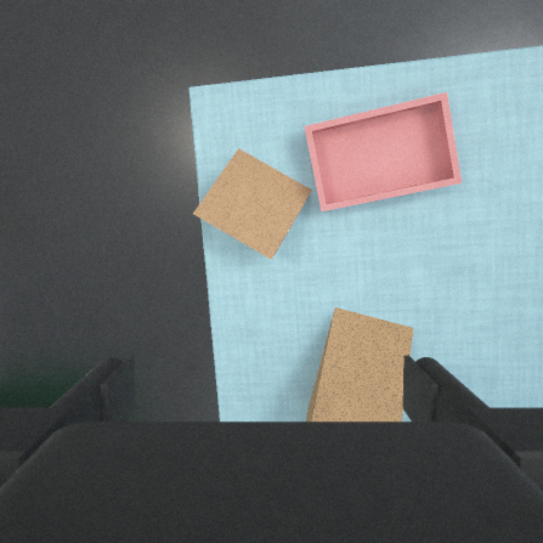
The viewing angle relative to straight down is 14°.
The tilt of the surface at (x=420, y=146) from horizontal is 0°.
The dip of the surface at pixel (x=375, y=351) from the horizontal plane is 30°.
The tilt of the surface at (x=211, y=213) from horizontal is 28°.
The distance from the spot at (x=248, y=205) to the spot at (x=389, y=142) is 15.1 centimetres.
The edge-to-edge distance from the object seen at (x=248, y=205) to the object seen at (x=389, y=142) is 0.5 centimetres.
